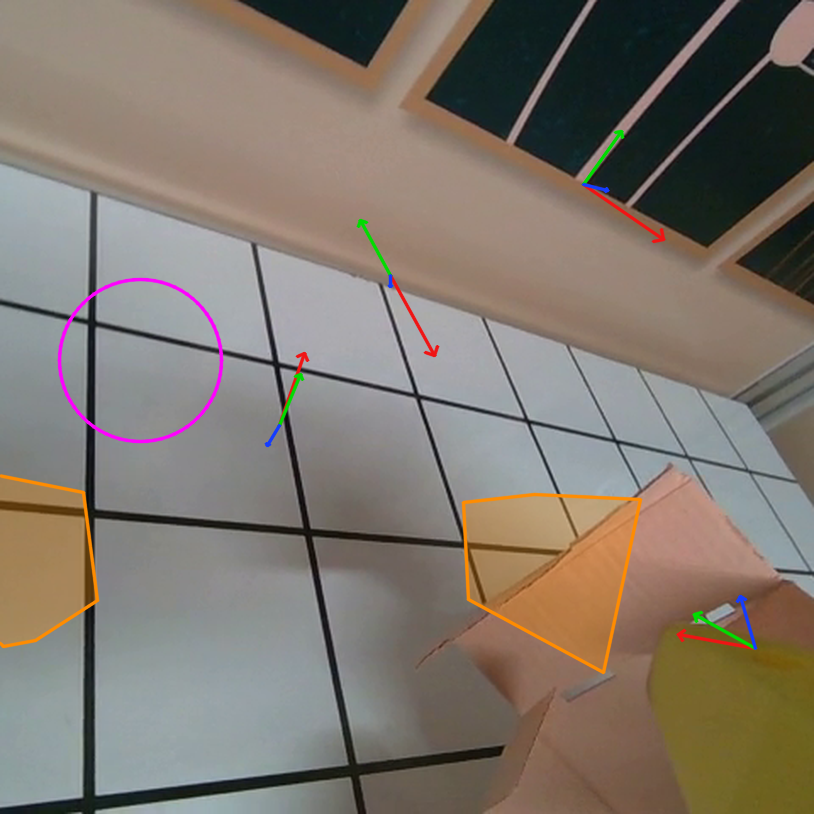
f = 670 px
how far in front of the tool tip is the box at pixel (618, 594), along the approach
9.2 centimetres

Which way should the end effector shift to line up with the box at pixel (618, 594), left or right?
right

